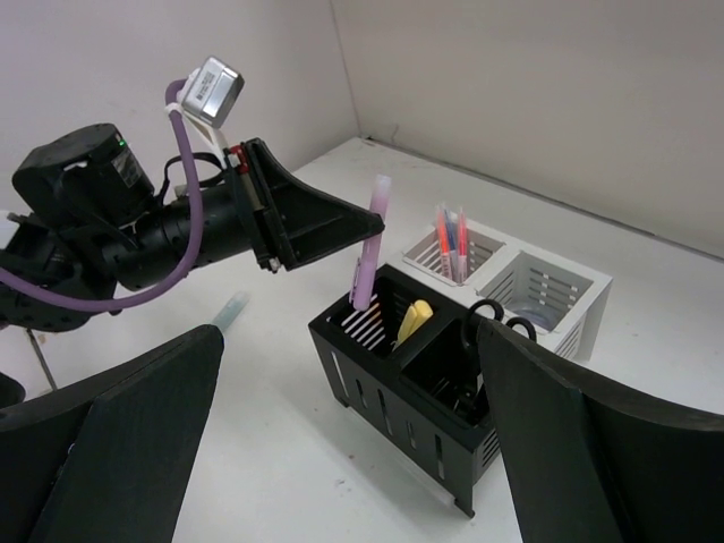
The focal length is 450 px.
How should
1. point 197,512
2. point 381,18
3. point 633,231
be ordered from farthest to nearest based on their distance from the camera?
point 381,18 → point 633,231 → point 197,512

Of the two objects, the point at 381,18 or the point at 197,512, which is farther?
the point at 381,18

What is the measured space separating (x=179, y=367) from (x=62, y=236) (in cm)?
24.9

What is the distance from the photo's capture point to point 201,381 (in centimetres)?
13.0

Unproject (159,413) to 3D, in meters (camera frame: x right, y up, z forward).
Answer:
(-0.048, -0.033, 0.104)

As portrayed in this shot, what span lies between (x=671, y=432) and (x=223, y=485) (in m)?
0.475

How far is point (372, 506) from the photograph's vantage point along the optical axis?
16.23 inches

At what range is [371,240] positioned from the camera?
1.204ft

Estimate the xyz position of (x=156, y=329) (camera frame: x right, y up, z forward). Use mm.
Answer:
(-292, -82, 636)

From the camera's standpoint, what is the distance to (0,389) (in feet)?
1.402

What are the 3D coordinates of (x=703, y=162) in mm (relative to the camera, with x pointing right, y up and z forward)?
(413, 132, 535)

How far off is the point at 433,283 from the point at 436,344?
0.218 ft

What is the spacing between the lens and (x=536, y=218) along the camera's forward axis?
26.72 inches

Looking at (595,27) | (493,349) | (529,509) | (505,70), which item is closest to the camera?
(529,509)

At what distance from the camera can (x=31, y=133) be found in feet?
2.080

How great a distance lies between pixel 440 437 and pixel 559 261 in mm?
206

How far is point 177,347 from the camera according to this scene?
11.7cm

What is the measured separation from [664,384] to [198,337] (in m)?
0.489

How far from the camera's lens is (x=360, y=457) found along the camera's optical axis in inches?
17.66

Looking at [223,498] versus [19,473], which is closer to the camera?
[19,473]

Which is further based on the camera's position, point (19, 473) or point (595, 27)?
point (595, 27)

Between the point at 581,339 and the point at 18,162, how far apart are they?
0.771 meters

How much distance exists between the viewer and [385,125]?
3.085ft
